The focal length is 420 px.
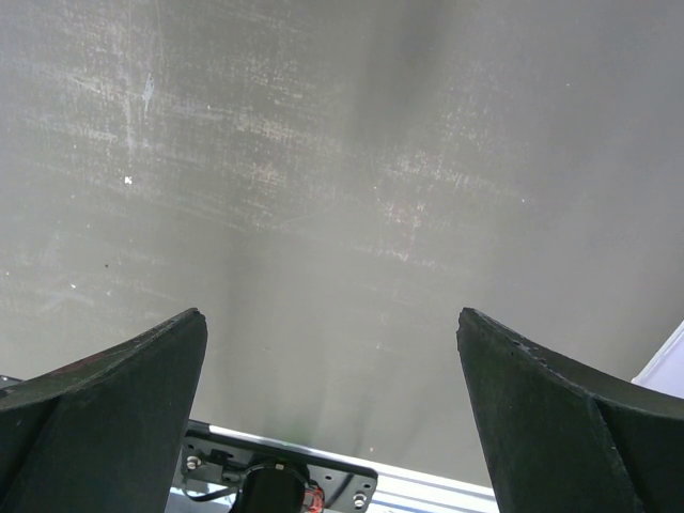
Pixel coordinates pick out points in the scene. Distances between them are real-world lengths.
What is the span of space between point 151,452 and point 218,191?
0.206m

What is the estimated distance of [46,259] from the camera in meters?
0.326

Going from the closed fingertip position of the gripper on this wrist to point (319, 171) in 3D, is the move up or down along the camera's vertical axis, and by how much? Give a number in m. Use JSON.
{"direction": "up", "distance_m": 0.077}

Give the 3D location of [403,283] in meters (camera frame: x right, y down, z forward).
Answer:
(0.045, 0.017, 0.307)

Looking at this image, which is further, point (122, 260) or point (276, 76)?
point (122, 260)

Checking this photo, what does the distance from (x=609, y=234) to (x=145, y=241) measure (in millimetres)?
324

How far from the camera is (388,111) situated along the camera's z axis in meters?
0.248

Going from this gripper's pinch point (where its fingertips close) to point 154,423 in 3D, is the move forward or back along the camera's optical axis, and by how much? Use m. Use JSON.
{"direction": "back", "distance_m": 0.043}

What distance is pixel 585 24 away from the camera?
0.712 feet

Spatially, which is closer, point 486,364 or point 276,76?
point 486,364

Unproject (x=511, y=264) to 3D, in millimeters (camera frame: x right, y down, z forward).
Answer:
(118, 3, 291)

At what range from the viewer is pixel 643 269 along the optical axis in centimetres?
28.3

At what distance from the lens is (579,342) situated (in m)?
0.318

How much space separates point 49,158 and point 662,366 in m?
0.474

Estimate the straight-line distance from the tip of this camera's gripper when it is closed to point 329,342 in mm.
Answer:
198

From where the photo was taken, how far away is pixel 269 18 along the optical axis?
0.752ft

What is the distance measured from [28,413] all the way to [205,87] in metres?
0.229

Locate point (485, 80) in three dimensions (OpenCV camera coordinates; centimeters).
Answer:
(8.1, -10.1, 23.5)

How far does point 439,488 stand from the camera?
0.426 m

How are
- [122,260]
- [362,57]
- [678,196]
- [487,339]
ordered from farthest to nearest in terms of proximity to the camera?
[122,260] → [678,196] → [362,57] → [487,339]

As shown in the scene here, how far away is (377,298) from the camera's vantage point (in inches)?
12.44

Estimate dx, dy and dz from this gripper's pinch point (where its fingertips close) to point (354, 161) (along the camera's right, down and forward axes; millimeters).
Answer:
(12, -82, 116)

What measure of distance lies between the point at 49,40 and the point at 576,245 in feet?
1.159

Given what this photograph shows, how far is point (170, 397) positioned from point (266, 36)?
0.202 metres

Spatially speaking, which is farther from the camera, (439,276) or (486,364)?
(439,276)

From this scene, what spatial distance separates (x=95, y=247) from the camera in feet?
1.038

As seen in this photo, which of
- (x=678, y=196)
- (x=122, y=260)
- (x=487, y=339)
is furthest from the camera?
(x=122, y=260)
